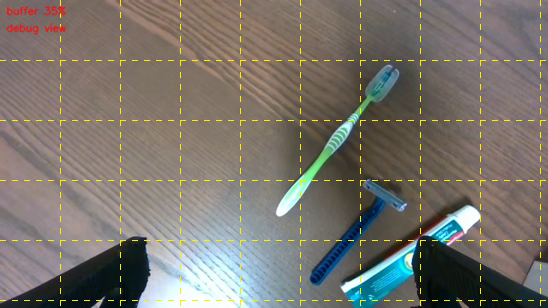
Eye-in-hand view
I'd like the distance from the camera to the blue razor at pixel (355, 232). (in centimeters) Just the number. 27.2
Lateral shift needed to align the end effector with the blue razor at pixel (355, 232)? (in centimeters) right 7.9
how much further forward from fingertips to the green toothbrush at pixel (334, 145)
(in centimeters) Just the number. 18.6
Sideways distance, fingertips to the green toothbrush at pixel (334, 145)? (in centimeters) right 5.9
